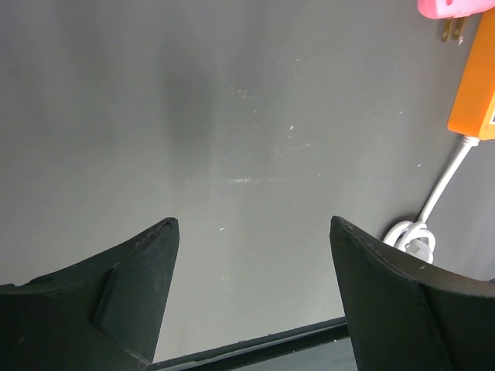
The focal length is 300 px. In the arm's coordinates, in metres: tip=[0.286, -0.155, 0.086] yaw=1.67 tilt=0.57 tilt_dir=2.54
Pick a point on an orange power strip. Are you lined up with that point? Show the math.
Orange power strip: at (472, 119)
Spot straight below the gripper: (214, 172)
Gap right in the picture: about 0.218 m
Gap up in the picture: about 0.021 m
Picture right, in the arm's axes = (cos(yaw), sin(yaw)) = (cos(1.67), sin(1.67)) = (-0.099, 0.995)
Picture up, in the arm's axes = (-sin(yaw), cos(yaw)) = (-0.995, -0.099)
Move = gap right * picture right + gap up * picture up = 0.218 * (-0.099, 0.995) + 0.021 * (-0.995, -0.099) = (-0.042, 0.215) m
Goal = tip + move = (0.286, -0.155) + (-0.042, 0.215) = (0.244, 0.060) m
Length of the move = sqrt((-0.042)^2 + 0.215^2) = 0.219 m
Lined up (within 0.02 m)? 0.219 >= 0.02, so no
